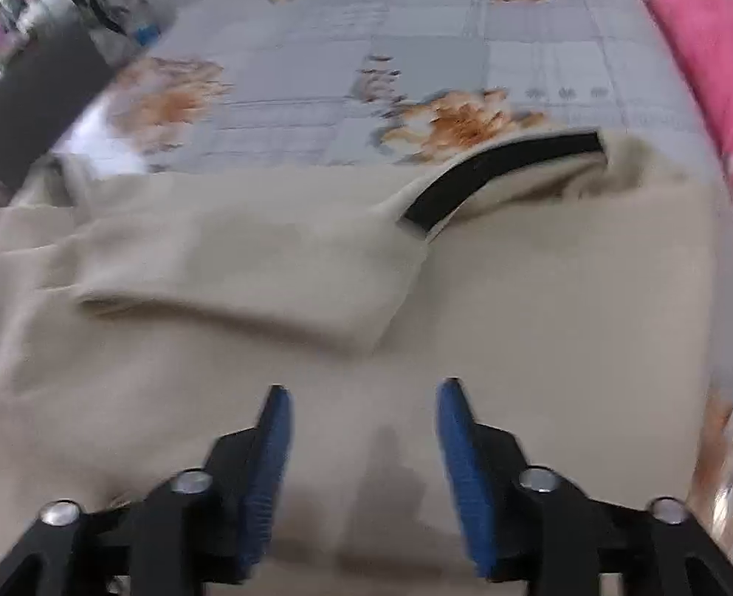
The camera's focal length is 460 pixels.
What's the distance from my viewpoint to the point at column 545, row 447?

6 inches

What's the distance from my viewpoint to the point at column 358, row 306?

7 inches

What's the distance from my viewpoint to the point at column 595, row 312?

7 inches

What's the distance from my viewpoint to the point at column 121, row 168?

13 inches

What's the distance from my viewpoint to the point at column 230, row 290?

8 inches

